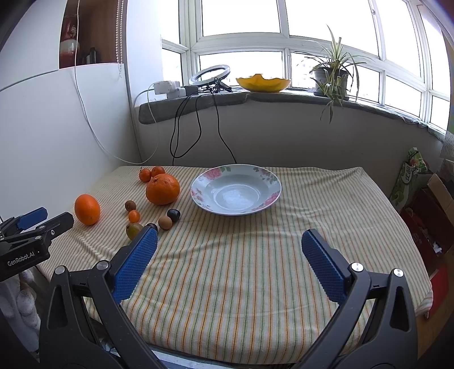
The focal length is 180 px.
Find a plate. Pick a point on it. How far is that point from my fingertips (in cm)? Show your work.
Where the fingertips would meet: pixel (229, 228), depth ≈ 12.9 cm
Plate: pixel (199, 181), depth ≈ 36.9 cm
Forward = object depth − fingertip depth = 36.9 − 12.9 = 24.0 cm
Right of the fingertips ≈ -6.3 cm
Down from the fingertips ≈ -3.2 cm
Total distance = √(forward² + right² + down²) = √(24.0² + (-6.3)² + (-3.2)²) = 25.0 cm
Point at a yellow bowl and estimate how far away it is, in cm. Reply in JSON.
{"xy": [263, 83], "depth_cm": 47.8}
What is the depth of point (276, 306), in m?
0.161
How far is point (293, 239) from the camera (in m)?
0.248
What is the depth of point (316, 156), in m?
0.566
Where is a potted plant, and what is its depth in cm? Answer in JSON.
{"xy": [330, 75], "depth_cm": 37.7}
